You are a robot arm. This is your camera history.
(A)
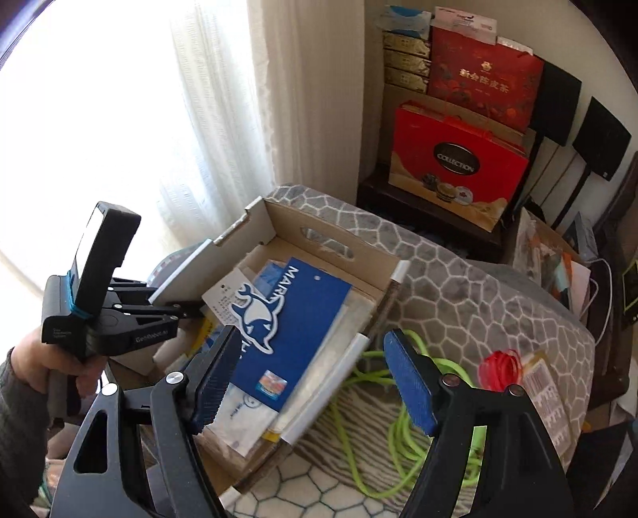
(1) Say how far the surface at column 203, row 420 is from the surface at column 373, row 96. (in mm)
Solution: 682
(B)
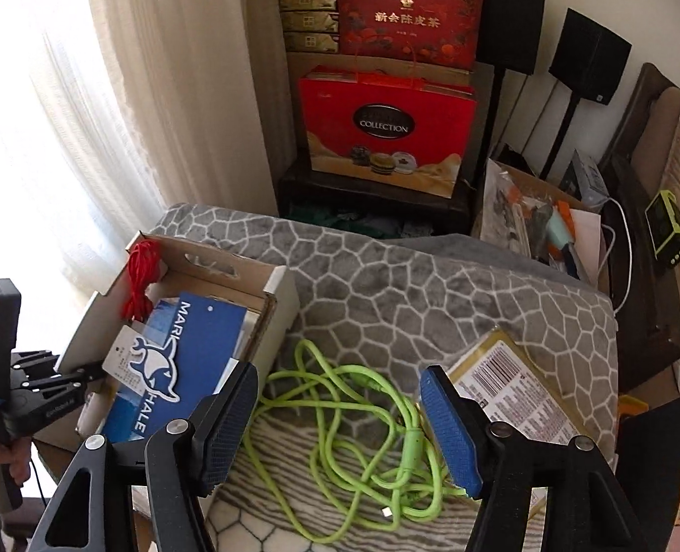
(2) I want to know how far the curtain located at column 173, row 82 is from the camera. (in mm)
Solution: 310
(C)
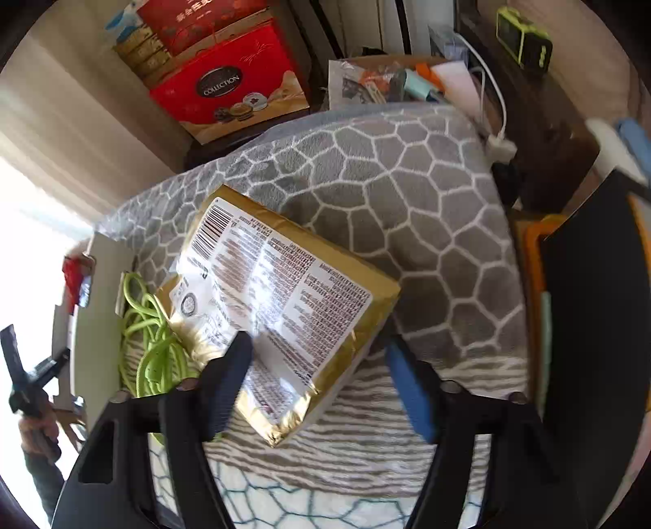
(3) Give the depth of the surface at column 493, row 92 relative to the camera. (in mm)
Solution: 323
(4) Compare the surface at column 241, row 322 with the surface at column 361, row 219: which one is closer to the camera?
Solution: surface at column 241, row 322
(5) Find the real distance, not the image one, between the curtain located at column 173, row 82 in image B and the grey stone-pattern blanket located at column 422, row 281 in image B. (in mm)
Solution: 411
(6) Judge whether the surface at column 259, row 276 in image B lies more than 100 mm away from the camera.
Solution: yep
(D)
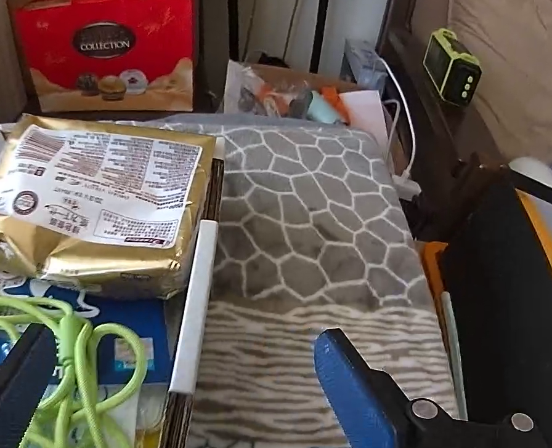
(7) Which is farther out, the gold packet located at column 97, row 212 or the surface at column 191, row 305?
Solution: gold packet located at column 97, row 212
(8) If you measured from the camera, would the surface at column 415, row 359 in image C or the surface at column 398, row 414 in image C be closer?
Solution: surface at column 415, row 359 in image C
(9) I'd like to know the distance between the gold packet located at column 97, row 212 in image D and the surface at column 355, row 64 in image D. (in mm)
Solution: 887
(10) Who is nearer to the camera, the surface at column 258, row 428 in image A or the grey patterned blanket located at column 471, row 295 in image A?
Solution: surface at column 258, row 428 in image A
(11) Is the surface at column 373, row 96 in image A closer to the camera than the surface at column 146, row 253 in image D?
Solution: nope
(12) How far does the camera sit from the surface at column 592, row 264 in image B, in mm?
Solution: 533
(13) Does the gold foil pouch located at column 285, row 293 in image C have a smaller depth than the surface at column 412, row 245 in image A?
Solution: yep
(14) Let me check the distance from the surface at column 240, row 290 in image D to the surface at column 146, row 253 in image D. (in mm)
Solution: 79
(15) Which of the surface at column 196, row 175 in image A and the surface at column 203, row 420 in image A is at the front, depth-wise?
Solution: surface at column 203, row 420 in image A
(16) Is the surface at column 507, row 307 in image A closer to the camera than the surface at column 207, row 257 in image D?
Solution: nope
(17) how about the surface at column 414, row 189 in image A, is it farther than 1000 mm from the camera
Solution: nope
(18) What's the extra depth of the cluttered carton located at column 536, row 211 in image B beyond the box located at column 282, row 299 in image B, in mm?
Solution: 324
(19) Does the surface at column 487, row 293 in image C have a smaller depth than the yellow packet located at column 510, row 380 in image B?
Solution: yep
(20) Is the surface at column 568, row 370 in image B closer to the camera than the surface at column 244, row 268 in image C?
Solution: nope
